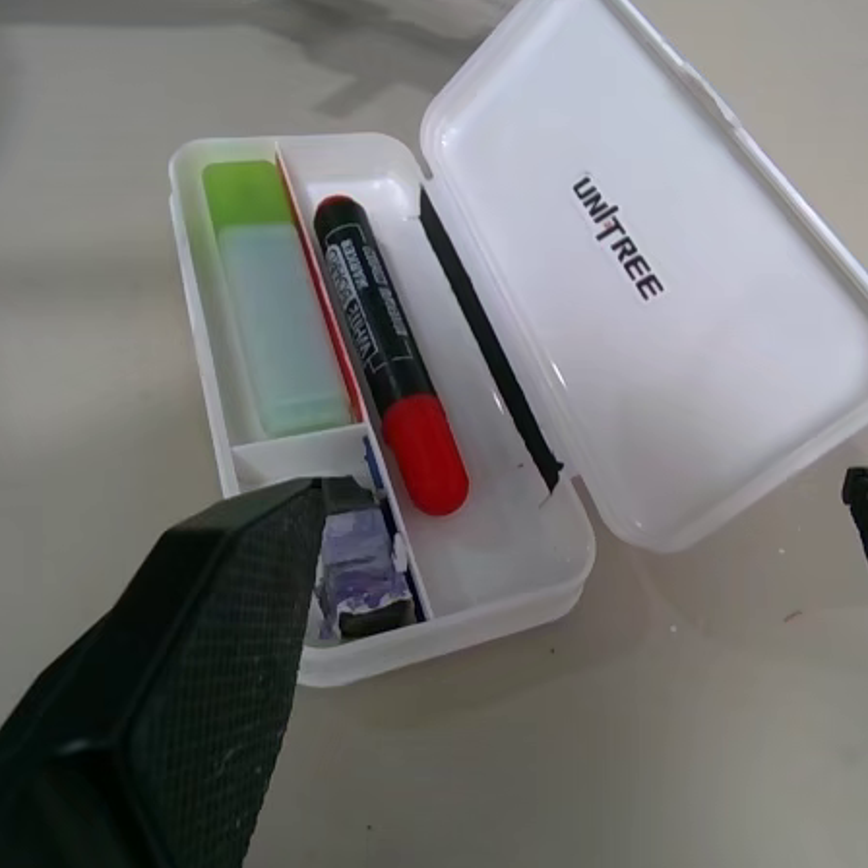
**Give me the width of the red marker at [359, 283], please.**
0.02 m

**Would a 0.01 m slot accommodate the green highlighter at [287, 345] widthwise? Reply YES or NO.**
NO

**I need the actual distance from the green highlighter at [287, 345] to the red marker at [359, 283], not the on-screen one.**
0.03 m

